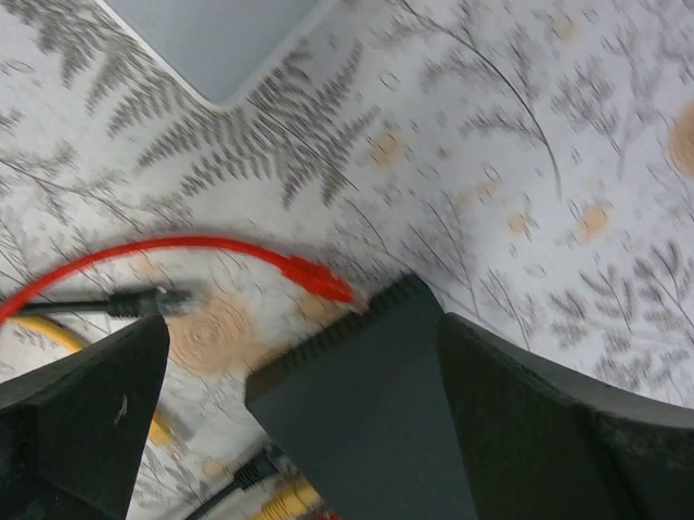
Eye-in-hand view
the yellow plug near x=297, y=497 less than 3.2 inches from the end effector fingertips no
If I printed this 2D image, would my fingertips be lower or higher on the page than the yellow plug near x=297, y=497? higher
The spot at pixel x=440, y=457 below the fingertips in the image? yes
